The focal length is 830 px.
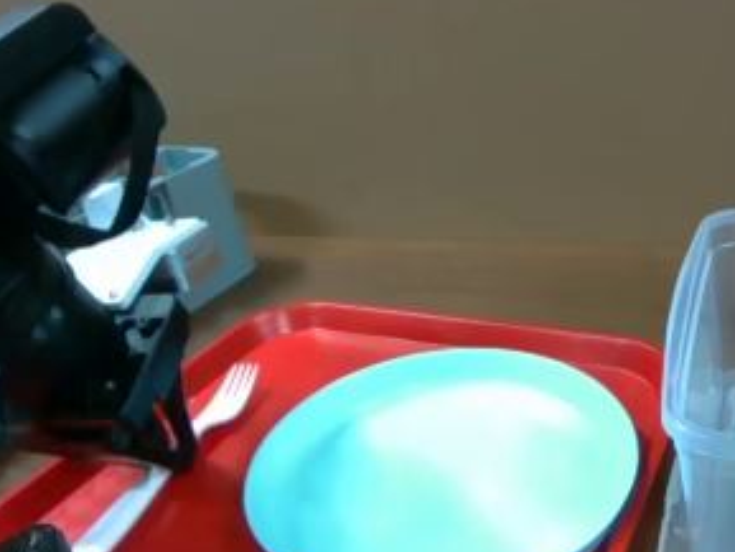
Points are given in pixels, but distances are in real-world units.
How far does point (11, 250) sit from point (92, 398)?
0.234 ft

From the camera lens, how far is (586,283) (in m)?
0.56

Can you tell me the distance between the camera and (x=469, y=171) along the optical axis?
641 mm

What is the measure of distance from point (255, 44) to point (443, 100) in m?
0.17

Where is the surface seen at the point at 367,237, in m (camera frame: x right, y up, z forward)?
(0.002, 0.032, 0.705)

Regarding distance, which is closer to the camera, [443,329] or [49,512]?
[49,512]

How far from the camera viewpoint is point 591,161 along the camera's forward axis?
593 millimetres

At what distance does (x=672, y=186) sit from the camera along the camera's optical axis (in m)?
0.57

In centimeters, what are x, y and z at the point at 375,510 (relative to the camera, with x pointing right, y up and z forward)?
(0.5, -10.8, 38.6)

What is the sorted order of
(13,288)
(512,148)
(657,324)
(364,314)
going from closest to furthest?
(13,288) → (657,324) → (364,314) → (512,148)

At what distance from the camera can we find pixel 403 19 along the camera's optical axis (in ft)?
2.00

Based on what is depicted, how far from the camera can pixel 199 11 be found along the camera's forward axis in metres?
0.69

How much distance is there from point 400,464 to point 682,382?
0.592 feet

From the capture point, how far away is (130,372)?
365 millimetres

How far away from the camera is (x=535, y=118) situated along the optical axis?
1.959 ft

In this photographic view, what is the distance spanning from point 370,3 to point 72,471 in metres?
0.38

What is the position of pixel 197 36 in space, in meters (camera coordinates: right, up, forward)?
(-0.138, 0.197, 0.699)

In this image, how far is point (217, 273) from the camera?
24.06 inches

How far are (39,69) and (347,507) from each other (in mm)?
228

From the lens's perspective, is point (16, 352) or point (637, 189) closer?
point (16, 352)

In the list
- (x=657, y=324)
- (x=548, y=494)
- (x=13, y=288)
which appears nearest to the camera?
(x=13, y=288)

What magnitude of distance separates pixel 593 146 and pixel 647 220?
2.70 inches

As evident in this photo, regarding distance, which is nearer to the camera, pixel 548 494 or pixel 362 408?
pixel 548 494
